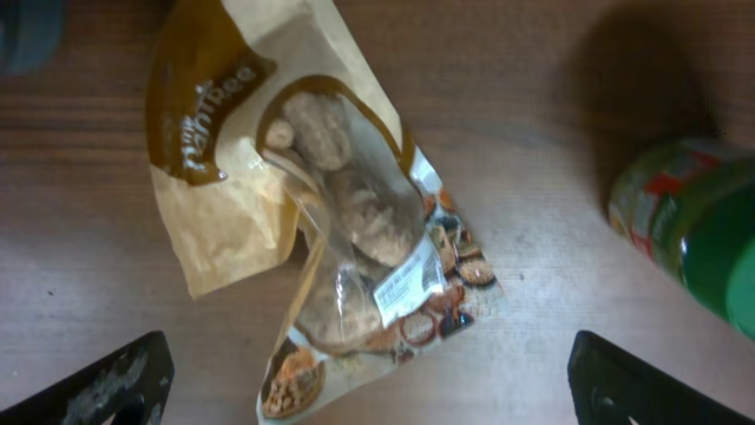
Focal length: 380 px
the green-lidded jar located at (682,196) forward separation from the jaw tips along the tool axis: 8.1 centimeters
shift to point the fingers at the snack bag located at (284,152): left: 3.7 centimeters, up: 2.7 centimeters
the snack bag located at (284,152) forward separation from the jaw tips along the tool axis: 8.2 centimeters
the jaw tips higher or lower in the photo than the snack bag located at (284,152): lower
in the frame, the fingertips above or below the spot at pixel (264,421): above
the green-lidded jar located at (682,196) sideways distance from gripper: right: 13.3 centimeters
